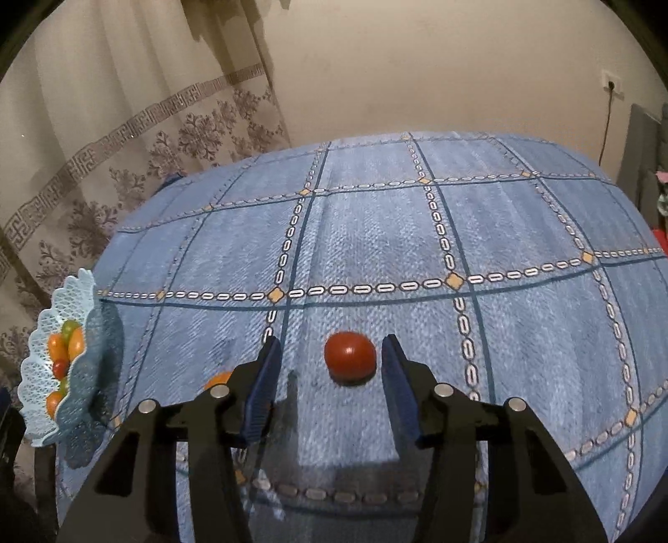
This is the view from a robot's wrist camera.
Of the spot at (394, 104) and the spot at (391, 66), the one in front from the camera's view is the spot at (391, 66).
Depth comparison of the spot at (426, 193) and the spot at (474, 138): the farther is the spot at (474, 138).
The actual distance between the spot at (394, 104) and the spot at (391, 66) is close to 15.8 centimetres.
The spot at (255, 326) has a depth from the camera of 17.4 centimetres.
